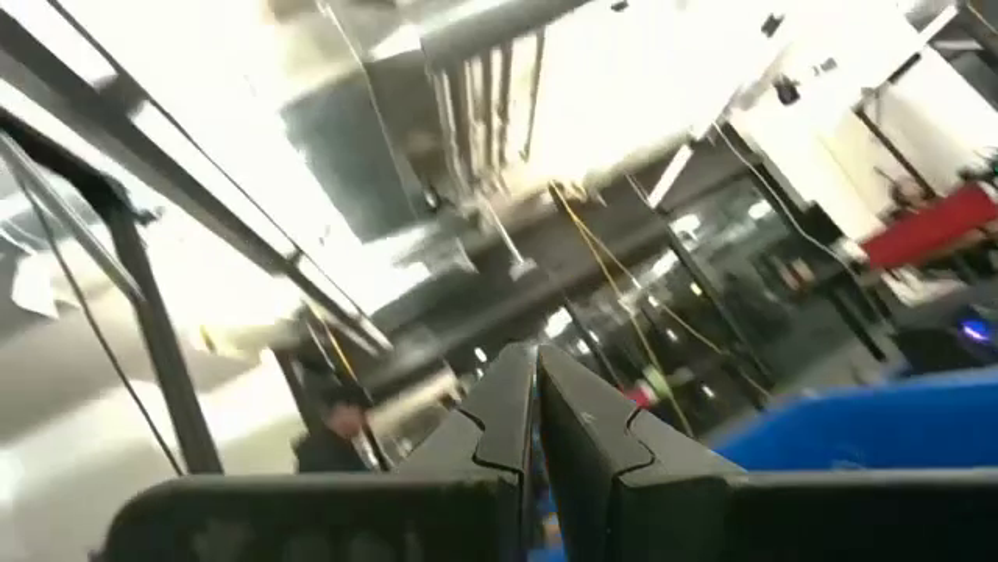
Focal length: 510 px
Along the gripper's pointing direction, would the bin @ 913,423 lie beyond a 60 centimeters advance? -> No.
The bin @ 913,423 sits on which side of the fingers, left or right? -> Right.
